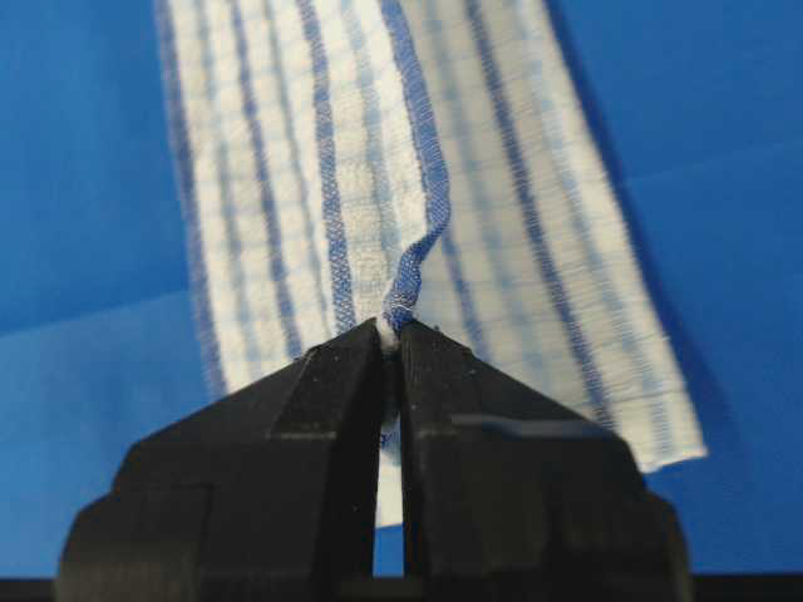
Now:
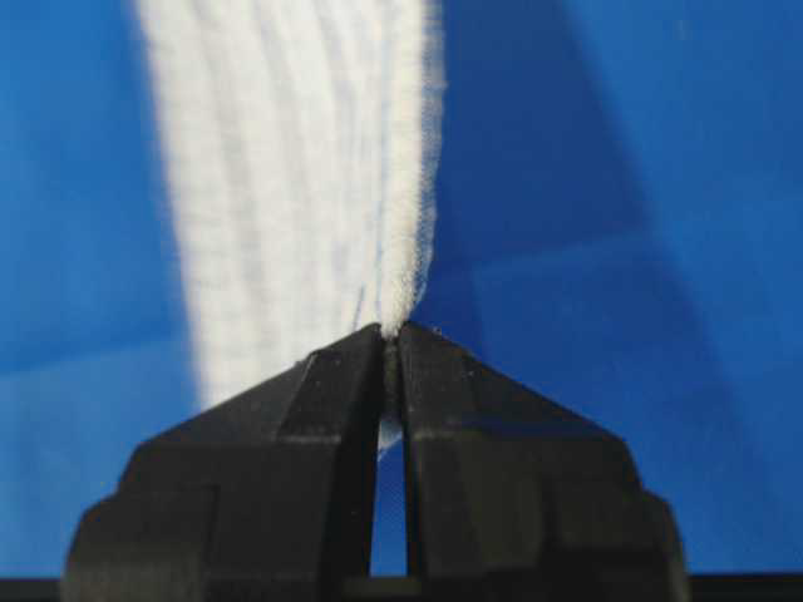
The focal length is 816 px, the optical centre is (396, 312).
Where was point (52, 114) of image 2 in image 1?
[140, 36]
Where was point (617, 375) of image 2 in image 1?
[790, 297]
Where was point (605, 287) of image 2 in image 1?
[771, 198]
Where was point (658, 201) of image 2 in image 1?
out of view
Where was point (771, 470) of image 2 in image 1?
out of view
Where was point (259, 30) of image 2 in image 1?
out of view
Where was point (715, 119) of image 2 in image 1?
out of view
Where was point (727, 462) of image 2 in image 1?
out of view
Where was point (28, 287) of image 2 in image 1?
[121, 219]
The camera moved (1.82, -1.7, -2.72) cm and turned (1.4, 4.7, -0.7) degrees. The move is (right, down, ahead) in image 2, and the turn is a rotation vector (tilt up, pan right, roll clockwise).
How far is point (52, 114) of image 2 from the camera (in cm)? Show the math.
Same point in image 1: (140, 36)
Lens distortion: small
Without the rotation = (140, 36) rotated by (-1.4, -4.7, 0.7) degrees = (70, 47)
Parallax in y = 47 - 114 = -67 px
Pixels from centre = 47 - 312 = -265 px
Depth = (focal length * move down - pixels from centre * move ahead) / parallax = (816 * (-1.7) - (-265) * (-2.72)) / (-67) = (-1387.2 - 720.8) / (-67) = -2108 / (-67) = 31.5 cm
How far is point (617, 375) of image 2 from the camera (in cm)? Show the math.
Same point in image 1: (790, 297)
Lens distortion: small
Without the rotation = (790, 297) rotated by (-1.4, -4.7, 0.7) degrees = (710, 321)
Parallax in x = 710 - 617 = 93 px
Pixels from centre = 710 - 396 = 314 px
Depth = (focal length * move right - pixels from centre * move ahead) / parallax = (816 * 1.82 - 314 * (-2.72)) / 93 = (1485.12 - (-854.08)) / 93 = 2339.2 / 93 = 25.2 cm
